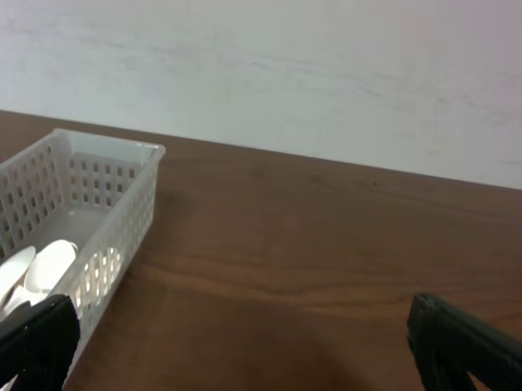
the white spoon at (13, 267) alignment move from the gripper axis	left: 188 millimetres, down: 107 millimetres
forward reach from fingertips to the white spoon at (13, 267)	168 millimetres
